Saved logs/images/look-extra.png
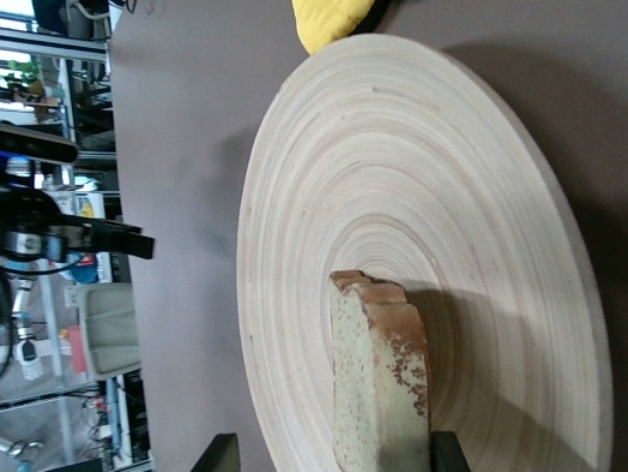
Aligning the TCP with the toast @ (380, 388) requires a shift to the right.
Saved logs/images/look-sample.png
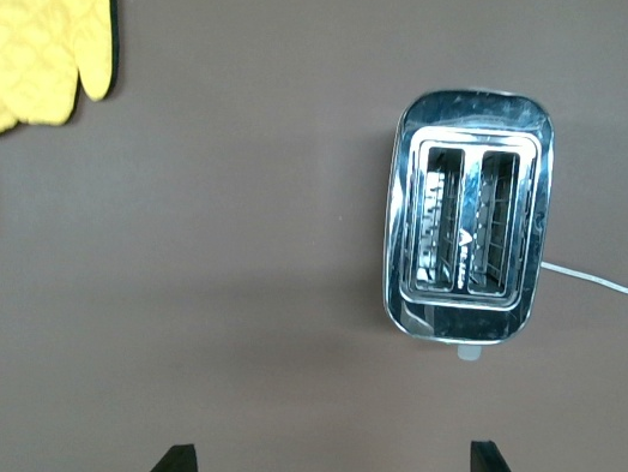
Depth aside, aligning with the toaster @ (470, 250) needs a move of 11.8 centimetres right and 5.6 centimetres up.
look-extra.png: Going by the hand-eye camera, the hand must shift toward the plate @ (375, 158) up.
